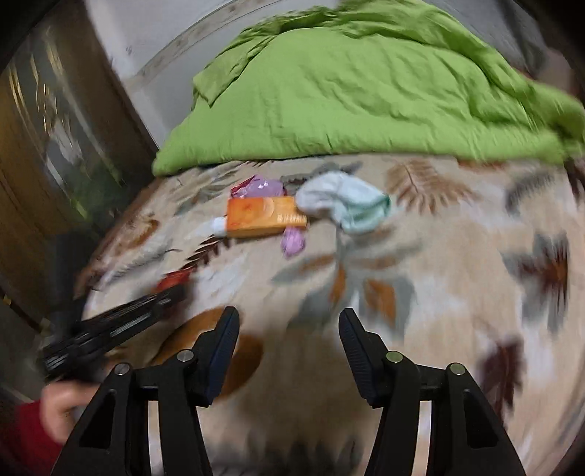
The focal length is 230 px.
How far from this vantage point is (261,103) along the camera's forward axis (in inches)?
17.95

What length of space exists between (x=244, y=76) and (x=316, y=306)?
57.3 cm

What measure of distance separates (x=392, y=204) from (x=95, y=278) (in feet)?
2.02

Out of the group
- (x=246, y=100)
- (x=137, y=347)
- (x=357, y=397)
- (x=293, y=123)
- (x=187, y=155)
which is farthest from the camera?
(x=187, y=155)

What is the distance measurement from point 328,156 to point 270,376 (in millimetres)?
388

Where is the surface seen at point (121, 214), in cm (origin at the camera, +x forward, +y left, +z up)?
(85.0, 81.5, 12.6)

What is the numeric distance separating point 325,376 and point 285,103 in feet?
1.62

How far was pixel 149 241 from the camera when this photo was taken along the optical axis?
40.3cm

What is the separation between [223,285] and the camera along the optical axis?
10.30 inches

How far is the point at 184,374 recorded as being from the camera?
0.06 m

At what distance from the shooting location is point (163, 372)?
2.36 inches

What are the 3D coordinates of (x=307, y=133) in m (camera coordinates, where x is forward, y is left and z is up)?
(0.416, -0.030, 0.209)

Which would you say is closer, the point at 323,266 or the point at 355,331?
the point at 355,331

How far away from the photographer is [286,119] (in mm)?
432

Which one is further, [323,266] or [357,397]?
[323,266]

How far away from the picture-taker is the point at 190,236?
0.35 meters

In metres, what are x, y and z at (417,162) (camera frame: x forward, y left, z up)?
(0.323, -0.208, 0.129)

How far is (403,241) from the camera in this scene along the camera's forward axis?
22.4cm

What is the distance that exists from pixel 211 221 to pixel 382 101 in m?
0.41

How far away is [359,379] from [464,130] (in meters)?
0.45

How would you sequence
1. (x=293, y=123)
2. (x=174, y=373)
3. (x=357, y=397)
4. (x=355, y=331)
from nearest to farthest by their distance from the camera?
(x=174, y=373) < (x=355, y=331) < (x=357, y=397) < (x=293, y=123)

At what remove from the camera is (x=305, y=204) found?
25.1cm
